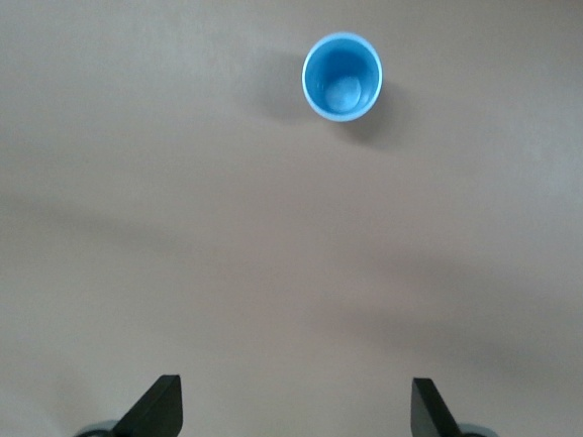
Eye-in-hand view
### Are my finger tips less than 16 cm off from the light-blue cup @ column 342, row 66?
No

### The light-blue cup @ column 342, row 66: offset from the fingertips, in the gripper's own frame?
Right by 3.2 cm / up by 22.6 cm / forward by 30.1 cm

